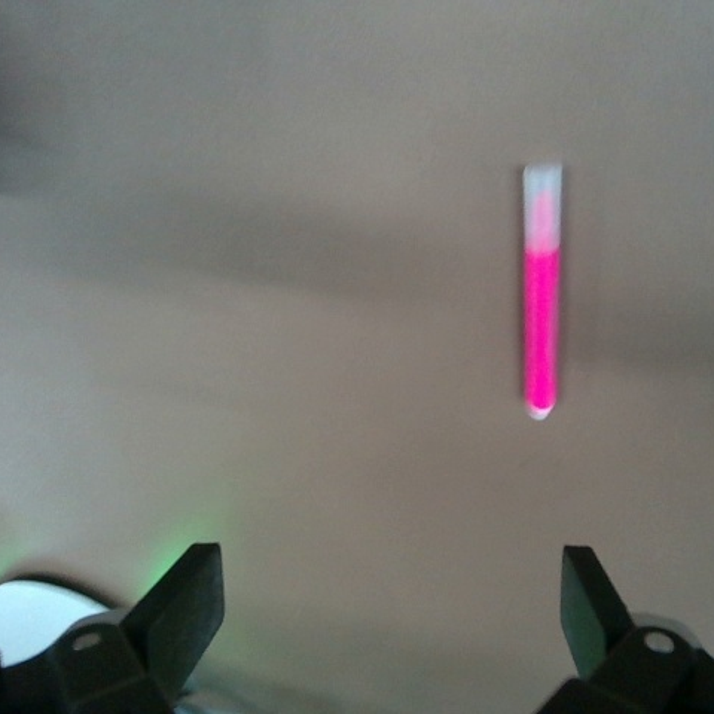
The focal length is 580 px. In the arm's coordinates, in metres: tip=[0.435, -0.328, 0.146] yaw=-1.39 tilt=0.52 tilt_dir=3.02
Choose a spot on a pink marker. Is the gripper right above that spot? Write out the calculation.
Pink marker: pixel (539, 320)
Spot straight below the gripper: (457, 321)
Gap right in the picture: about 0.040 m
Gap up in the picture: about 0.007 m
Picture right, in the arm's axes = (cos(yaw), sin(yaw)) = (cos(-1.39), sin(-1.39)) = (0.180, -0.984)
Picture up, in the arm's axes = (-sin(yaw), cos(yaw)) = (0.984, 0.180)
Move = gap right * picture right + gap up * picture up = 0.040 * (0.180, -0.984) + 0.007 * (0.984, 0.180) = (0.014, -0.038) m
New position = tip + move = (0.435, -0.328) + (0.014, -0.038) = (0.449, -0.366) m
Distance to move = sqrt(0.014^2 + (-0.038)^2) = 0.040 m
Lined up (within 0.02 m)? 0.040 >= 0.02, so no
